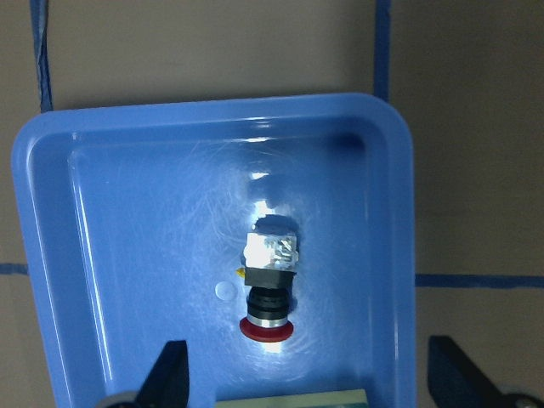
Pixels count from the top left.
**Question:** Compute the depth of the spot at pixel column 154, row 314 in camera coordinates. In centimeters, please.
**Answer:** About 29.1cm

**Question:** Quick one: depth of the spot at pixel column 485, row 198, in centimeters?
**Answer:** About 25.7cm

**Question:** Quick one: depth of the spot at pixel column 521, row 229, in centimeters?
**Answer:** About 25.9cm

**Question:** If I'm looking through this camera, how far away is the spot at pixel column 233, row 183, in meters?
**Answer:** About 0.265m

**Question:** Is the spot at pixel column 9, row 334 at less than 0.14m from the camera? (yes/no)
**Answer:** No

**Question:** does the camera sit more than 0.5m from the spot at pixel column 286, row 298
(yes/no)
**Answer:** No

